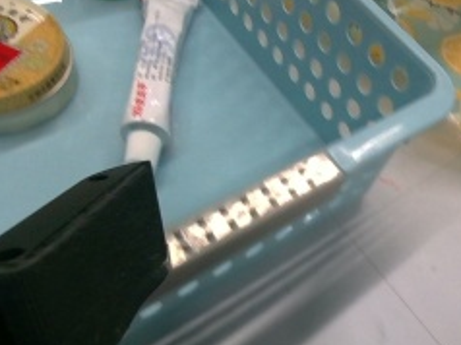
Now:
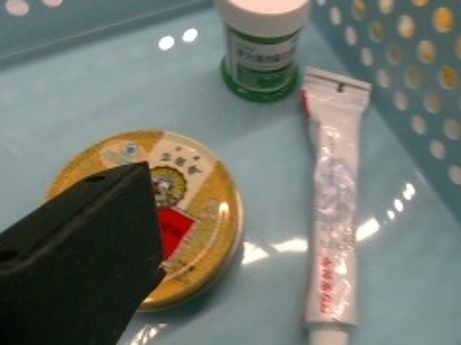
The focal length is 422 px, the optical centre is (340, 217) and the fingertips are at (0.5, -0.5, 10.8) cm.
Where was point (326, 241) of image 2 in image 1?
[143, 73]
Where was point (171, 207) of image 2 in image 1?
[3, 42]
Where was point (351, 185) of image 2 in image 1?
[171, 41]
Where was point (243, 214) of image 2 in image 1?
[72, 57]
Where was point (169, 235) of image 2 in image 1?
out of view
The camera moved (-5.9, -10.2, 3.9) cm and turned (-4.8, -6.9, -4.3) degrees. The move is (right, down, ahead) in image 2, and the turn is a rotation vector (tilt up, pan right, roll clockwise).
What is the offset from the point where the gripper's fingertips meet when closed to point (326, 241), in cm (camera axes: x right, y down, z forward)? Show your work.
In image 1: (143, 73)
Lens distortion: small
Without the rotation = (143, 73) rotated by (4.8, 6.9, 4.3) degrees = (209, 28)
Disparity in y = 28 − 241 = -213 px
Pixels from centre = 28 − 217 = -189 px
Depth = (focal length × move down − pixels from centre × move ahead) ÷ disparity = (422 × (-10.2) − (-189) × 3.9) ÷ (-213) = (-4304.4 − (-737.1)) ÷ (-213) = -3567.3 ÷ (-213) = 16.7 cm
Right of the camera = (x − centre x) × depth ÷ focal length = (326 − 340) × 16.7 ÷ 422 = -0.6 cm
Down from the camera = (y − centre y) × depth ÷ focal length = (241 − 217) × 16.7 ÷ 422 = 0.9 cm
From the fingertips = (right, down, depth) − fingertips = (-0.6, 0.9, 16.7) − (0.5, -0.5, 10.8) = (-1.1, 1.4, 5.9) cm
Between the fingers? no
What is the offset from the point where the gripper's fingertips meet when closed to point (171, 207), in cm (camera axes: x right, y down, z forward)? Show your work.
In image 1: (3, 42)
Lens distortion: small
Without the rotation = (3, 42) rotated by (4.8, 6.9, 4.3) degrees = (82, -7)
Disparity in y = -7 − 207 = -214 px
Pixels from centre = -7 − 217 = -224 px
Depth = (focal length × move down − pixels from centre × move ahead) ÷ disparity = (422 × (-10.2) − (-224) × 3.9) ÷ (-214) = (-4304.4 − (-873.6)) ÷ (-214) = -3430.8 ÷ (-214) = 16.0 cm
Right of the camera = (x − centre x) × depth ÷ focal length = (171 − 340) × 16.0 ÷ 422 = -6.4 cm
Down from the camera = (y − centre y) × depth ÷ focal length = (207 − 217) × 16.0 ÷ 422 = -0.4 cm
From the fingertips = (right, down, depth) − fingertips = (-6.4, -0.4, 16.0) − (0.5, -0.5, 10.8) = (-6.9, 0.1, 5.2) cm
Between the fingers? no
